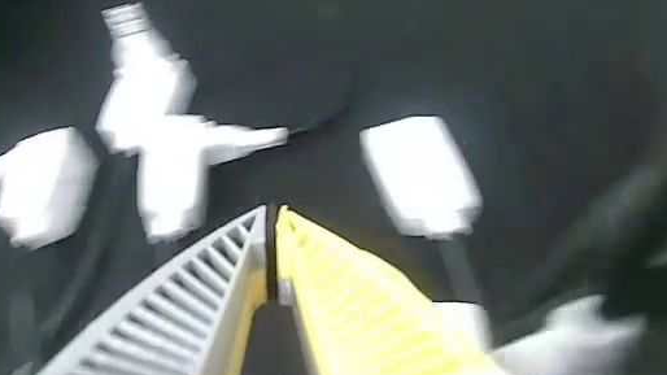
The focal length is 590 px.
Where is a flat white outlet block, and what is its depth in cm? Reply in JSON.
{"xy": [421, 173], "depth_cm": 24.7}
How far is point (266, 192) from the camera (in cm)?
27.8
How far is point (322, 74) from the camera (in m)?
0.328
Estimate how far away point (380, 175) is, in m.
0.275
